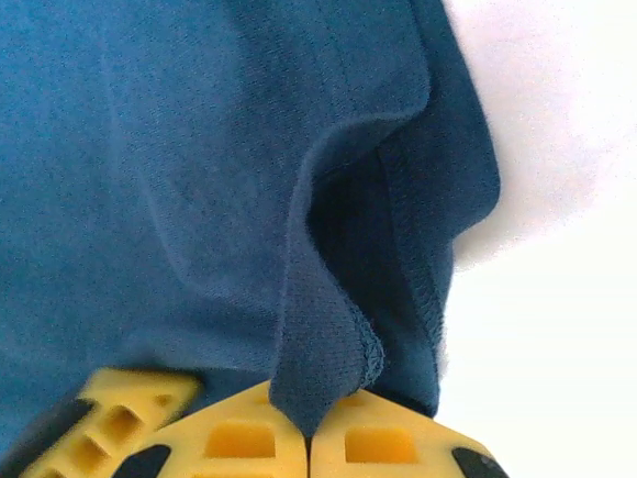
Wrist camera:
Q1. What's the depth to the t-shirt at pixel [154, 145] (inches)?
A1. 4.8in

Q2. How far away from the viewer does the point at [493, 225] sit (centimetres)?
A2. 10.8cm

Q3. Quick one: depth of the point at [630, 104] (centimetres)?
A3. 9.0cm

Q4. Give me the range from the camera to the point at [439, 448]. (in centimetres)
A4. 6.3cm

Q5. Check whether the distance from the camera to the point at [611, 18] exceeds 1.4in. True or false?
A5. true

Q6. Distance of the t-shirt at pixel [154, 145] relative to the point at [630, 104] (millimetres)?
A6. 115mm

